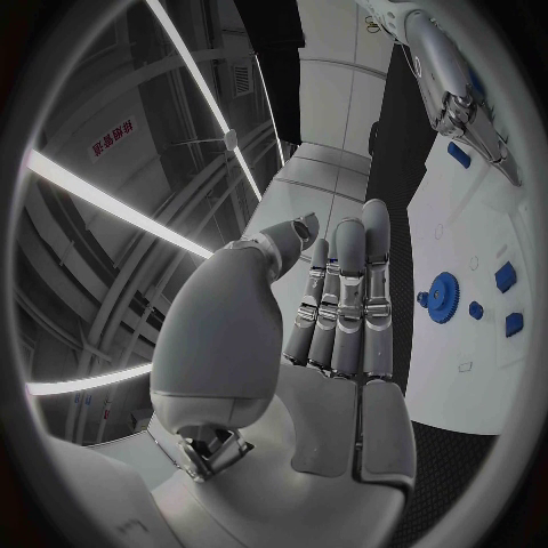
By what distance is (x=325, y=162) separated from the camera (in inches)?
80.19

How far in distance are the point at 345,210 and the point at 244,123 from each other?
9.296 feet

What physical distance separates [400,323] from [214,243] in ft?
9.20

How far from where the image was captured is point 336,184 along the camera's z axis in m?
1.72

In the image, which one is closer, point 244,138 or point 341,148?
point 341,148

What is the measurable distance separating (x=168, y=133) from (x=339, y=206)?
2487 mm

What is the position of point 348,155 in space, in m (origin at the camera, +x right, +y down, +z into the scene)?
(1.153, -1.499, 2.028)

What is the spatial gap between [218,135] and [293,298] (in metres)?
2.64

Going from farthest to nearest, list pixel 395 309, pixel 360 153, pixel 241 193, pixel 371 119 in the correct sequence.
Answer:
pixel 241 193, pixel 360 153, pixel 371 119, pixel 395 309

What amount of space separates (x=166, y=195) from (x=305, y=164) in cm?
198.2

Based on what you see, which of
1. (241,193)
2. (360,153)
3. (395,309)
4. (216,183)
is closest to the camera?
(395,309)

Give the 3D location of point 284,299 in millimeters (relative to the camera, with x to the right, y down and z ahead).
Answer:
(63, 149, 1098)

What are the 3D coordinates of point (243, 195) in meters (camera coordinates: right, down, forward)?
(-0.652, -1.260, 2.920)

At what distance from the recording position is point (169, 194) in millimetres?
1638

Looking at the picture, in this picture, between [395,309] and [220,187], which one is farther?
[220,187]

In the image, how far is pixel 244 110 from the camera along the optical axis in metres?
2.55

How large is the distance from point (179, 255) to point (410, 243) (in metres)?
2.27

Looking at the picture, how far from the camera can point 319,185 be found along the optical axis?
1.75 m

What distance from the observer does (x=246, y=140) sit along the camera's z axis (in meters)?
2.50

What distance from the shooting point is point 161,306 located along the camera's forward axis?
192.9cm

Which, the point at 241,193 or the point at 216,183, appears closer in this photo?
the point at 216,183

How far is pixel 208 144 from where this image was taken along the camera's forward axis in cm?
212.9

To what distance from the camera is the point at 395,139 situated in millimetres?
442
